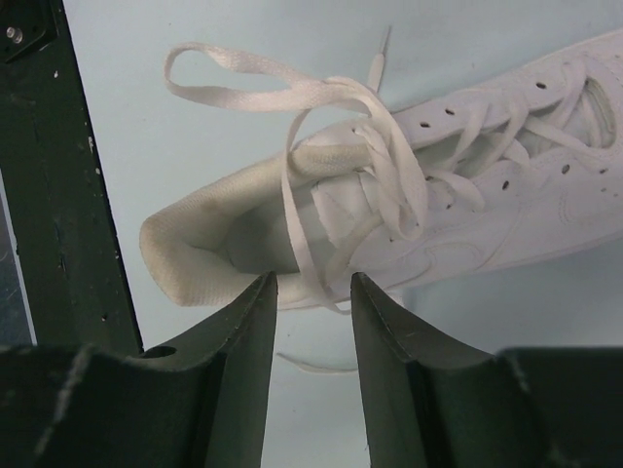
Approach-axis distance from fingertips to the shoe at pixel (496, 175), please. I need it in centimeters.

3.0 cm.

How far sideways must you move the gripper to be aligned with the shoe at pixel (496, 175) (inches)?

Right 2.8 in.

